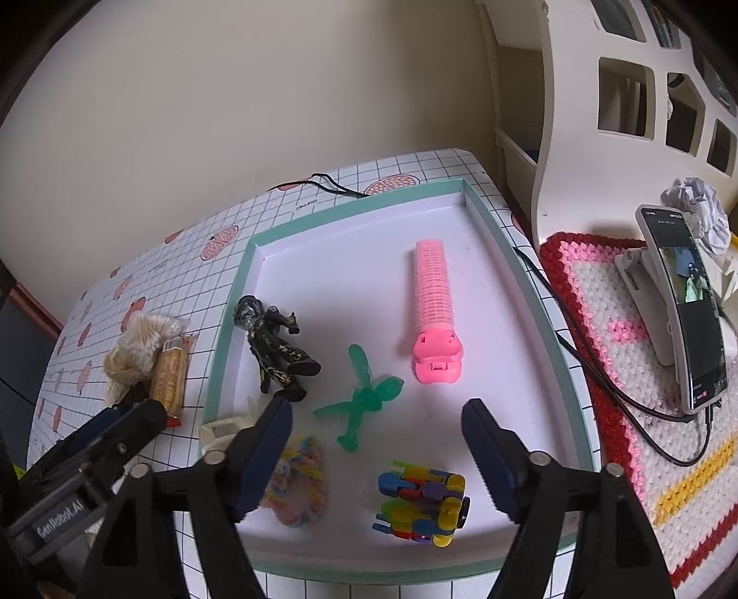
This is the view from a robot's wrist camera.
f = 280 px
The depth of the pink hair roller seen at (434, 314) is 17 centimeters.
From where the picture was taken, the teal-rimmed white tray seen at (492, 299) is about 19 centimeters away.
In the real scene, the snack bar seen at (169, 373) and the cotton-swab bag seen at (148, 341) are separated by 5 centimeters, point to point.
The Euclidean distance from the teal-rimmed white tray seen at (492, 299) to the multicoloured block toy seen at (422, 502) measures 14 centimeters.
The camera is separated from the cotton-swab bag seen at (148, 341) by 22 centimeters.
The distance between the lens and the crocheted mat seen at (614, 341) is 16 centimeters.
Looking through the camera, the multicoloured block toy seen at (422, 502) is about 11 centimeters away.
